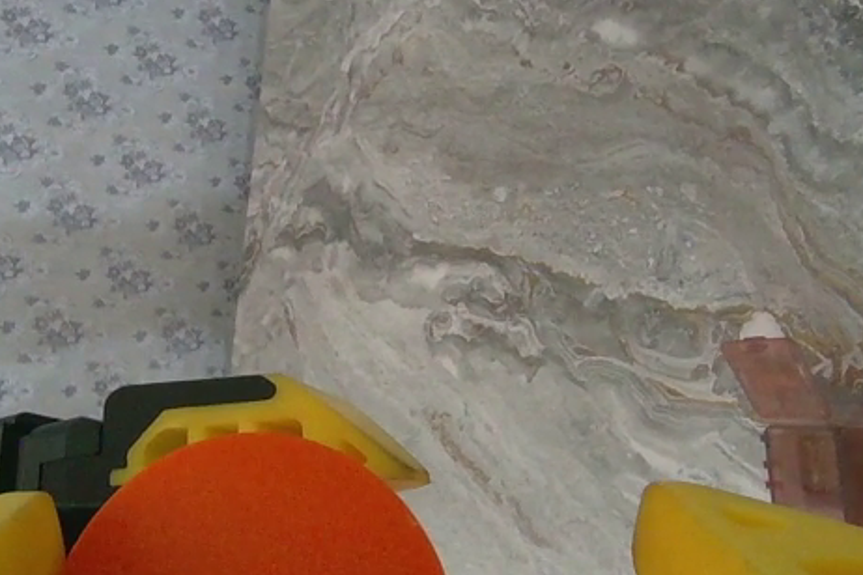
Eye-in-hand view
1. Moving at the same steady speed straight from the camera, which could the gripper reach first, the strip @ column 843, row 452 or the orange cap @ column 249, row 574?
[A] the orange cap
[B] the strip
A
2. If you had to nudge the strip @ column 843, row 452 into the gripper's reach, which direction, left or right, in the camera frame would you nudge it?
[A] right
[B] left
B
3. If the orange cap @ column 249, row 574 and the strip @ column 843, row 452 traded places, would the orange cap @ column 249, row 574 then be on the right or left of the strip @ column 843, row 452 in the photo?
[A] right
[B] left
A
